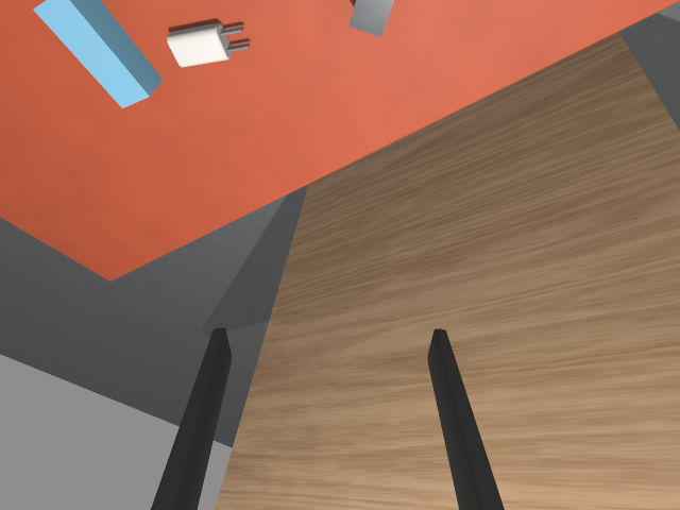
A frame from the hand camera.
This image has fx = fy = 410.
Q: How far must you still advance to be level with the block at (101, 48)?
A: Around 28.3cm
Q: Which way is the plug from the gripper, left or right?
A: Left
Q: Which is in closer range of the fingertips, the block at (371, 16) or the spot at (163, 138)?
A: The block at (371, 16)
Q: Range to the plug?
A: Around 32.6cm
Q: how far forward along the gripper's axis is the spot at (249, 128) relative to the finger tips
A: Around 31.3cm
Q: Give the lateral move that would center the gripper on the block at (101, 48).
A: 18.4cm left
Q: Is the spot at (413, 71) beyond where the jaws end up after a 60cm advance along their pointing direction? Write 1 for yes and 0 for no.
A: 0
